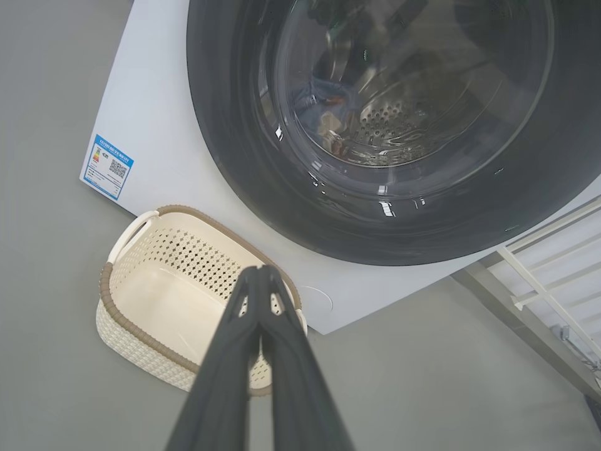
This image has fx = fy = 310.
From the viewpoint of this shot, is the point at (x=171, y=36) under 20 cm away? (Y/N)
N
What's the camera's distance to the point at (x=353, y=404)?
64.2 cm
What's the length of the vector from the point at (x=390, y=324) to the point at (x=171, y=36)?
84.9 cm
What's the distance from my viewpoint to the point at (x=141, y=413)?
38.8 cm
Checking: how far is the point at (x=282, y=49) from my camera right now?
34.4 cm
